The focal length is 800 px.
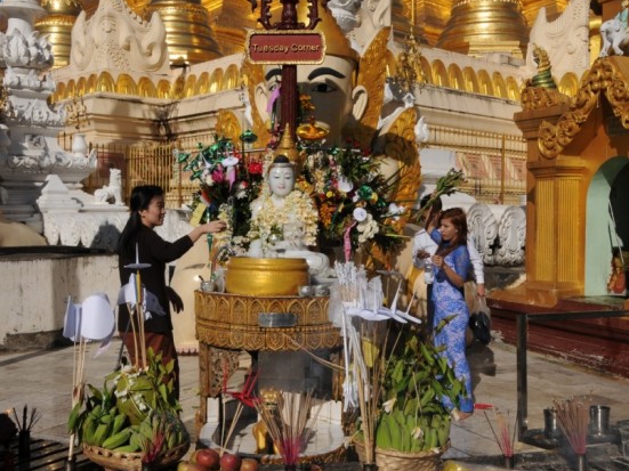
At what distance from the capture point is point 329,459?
4206 mm

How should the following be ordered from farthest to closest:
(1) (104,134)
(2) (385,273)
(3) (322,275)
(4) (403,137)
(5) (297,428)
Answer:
(1) (104,134) → (4) (403,137) → (2) (385,273) → (3) (322,275) → (5) (297,428)

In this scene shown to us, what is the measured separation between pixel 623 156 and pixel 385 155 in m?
2.18

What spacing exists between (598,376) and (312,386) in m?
3.07

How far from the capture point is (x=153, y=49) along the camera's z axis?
1778cm

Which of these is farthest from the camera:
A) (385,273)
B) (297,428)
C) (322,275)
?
(385,273)

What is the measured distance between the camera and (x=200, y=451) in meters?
3.44

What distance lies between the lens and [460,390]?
3.68m

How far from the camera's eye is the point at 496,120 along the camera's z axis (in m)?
16.5

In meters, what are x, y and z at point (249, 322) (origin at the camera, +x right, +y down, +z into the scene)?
(-0.35, 0.46, 4.30)

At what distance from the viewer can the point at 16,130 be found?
11299 millimetres

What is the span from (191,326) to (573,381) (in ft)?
11.6

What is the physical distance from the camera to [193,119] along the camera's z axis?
1613 cm

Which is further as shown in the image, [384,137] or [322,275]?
[384,137]

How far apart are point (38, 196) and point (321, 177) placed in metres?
7.06

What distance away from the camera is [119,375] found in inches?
145

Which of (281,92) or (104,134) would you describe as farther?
(104,134)

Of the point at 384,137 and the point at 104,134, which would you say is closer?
the point at 384,137

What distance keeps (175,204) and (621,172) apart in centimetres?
827

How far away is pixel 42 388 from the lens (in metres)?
6.21

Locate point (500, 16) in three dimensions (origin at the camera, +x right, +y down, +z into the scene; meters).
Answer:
(4.73, -5.57, 20.31)

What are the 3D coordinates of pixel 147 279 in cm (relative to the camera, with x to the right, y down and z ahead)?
(-107, 29, 518)

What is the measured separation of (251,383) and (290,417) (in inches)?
29.3
